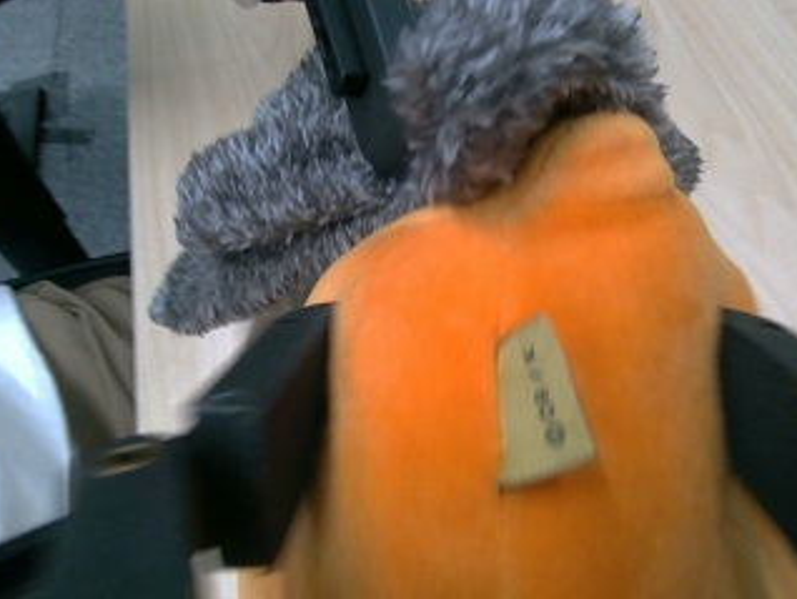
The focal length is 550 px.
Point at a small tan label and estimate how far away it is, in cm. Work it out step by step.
Position in the image: (542, 402)
Endpoints: (508, 333), (550, 478)
Apparent size = √((550 - 508)² + (478 - 333)²) = 151 px
True size ≈ 2.0 cm
Depth = focal length · true size / apparent size = 550 · 2.0 / 151 = 7.3 cm
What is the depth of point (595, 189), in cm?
8.4
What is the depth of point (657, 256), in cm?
8.4
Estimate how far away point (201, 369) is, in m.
0.193
